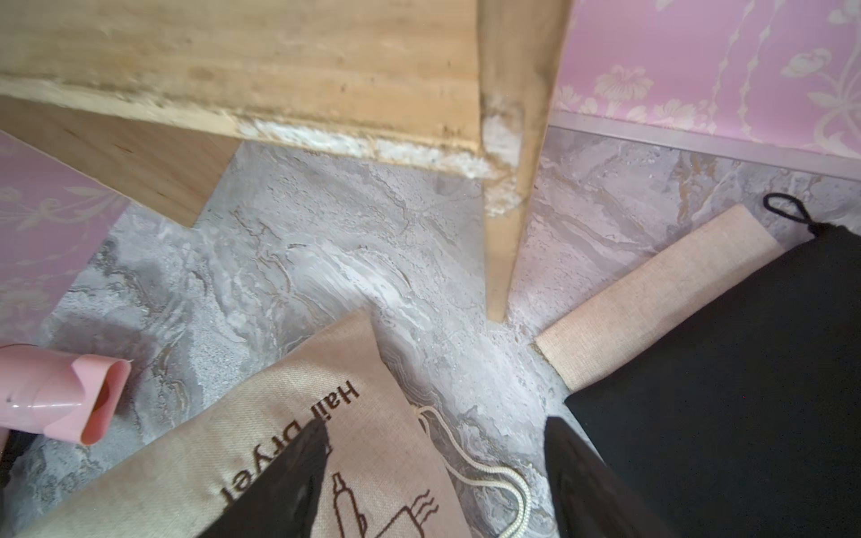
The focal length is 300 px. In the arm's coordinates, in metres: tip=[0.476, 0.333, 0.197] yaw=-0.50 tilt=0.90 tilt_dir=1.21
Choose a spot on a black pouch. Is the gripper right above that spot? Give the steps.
Black pouch: pixel (745, 395)
Going straight down, the gripper lands at: (467, 421)
Error right in the picture ≈ 0.194 m
Error up in the picture ≈ 0.017 m
Picture right, in the arm's axes = (cos(yaw), sin(yaw)) = (cos(-0.50), sin(-0.50)) = (0.878, -0.479)
Picture up, in the arm's axes = (-sin(yaw), cos(yaw)) = (0.479, 0.878)
Move = error right * picture right + error up * picture up = 0.194 * (0.878, -0.479) + 0.017 * (0.479, 0.878) = (0.178, -0.078) m
New position = tip + move = (0.476, 0.333) + (0.178, -0.078) = (0.654, 0.255) m
Distance to move = sqrt(0.178^2 + (-0.078)^2) = 0.194 m
Lined up (within 0.02 m)? 0.194 >= 0.02, so no
